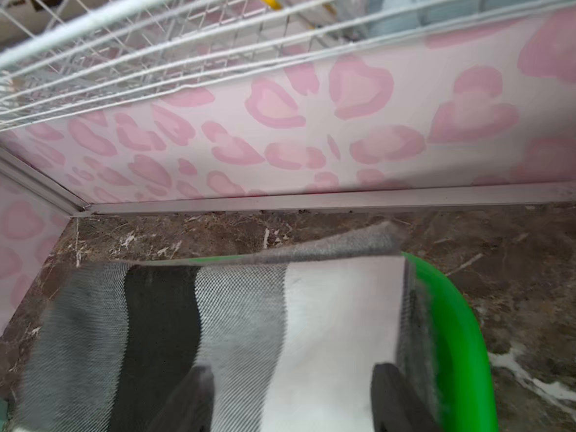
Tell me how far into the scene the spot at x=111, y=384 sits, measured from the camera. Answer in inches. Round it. 10 in.
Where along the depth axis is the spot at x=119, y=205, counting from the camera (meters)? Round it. 0.61 m.
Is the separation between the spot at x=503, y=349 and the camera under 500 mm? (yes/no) Yes.
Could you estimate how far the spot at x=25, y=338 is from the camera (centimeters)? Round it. 53 cm.
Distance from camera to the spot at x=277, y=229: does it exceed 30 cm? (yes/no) Yes.
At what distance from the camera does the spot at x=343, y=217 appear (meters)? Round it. 0.38 m.
